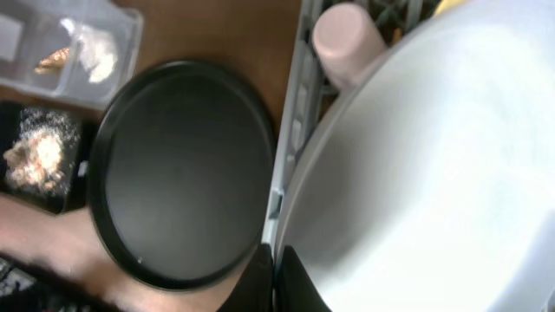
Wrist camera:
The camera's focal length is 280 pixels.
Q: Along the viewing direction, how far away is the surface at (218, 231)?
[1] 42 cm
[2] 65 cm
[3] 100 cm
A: 1
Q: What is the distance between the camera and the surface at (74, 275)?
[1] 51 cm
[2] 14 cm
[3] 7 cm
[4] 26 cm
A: 1
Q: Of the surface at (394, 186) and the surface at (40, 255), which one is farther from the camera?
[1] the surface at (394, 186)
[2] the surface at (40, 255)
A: 2
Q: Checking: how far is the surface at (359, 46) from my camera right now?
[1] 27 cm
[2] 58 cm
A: 1
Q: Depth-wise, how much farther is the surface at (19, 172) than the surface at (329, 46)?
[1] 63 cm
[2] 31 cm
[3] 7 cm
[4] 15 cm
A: 2
